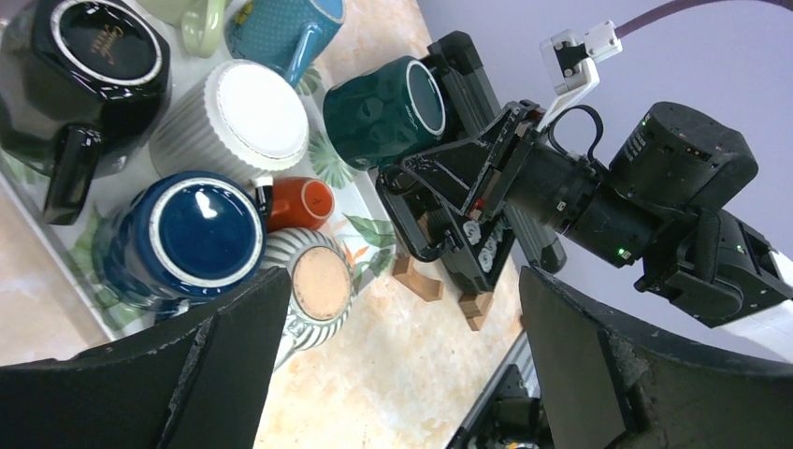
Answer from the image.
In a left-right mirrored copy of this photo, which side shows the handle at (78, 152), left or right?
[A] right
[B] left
A
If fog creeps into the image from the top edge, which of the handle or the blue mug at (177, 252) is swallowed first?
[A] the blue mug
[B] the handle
B
